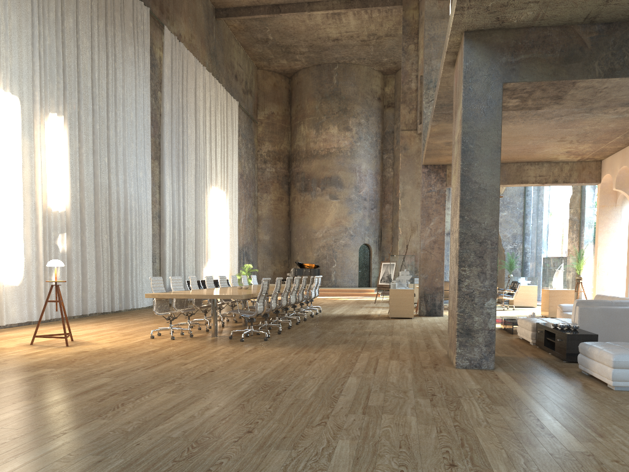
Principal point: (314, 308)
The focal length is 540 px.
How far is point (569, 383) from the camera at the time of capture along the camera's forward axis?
555cm

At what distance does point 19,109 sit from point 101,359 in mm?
6433

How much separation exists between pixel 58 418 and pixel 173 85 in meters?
15.6

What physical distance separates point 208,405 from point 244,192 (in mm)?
22472

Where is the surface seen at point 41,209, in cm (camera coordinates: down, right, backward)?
(-202, -557, -1102)

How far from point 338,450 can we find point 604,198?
12.5 m

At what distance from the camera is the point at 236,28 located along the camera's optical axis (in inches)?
916

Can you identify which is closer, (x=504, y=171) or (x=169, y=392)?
(x=169, y=392)

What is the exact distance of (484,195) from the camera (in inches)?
244

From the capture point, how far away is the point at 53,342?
8393 millimetres

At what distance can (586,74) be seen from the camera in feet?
19.5

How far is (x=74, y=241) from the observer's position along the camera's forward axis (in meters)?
12.3

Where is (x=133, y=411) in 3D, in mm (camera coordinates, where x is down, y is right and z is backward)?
(819, -1446, -4316)

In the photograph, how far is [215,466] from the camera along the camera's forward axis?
10.2ft

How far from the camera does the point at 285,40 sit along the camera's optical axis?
24.5 m

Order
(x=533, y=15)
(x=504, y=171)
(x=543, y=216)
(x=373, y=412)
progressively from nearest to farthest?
(x=373, y=412)
(x=533, y=15)
(x=504, y=171)
(x=543, y=216)

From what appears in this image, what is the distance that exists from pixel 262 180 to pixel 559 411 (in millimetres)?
25566

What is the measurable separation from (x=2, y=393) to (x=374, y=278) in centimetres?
2455

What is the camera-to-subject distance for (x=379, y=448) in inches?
136

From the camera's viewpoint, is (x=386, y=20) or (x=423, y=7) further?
(x=386, y=20)

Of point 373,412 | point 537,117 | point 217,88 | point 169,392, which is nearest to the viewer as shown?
point 373,412

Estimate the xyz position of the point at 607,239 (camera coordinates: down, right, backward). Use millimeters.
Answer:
(-1701, 7153, -13192)

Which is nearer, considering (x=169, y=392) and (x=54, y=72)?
(x=169, y=392)
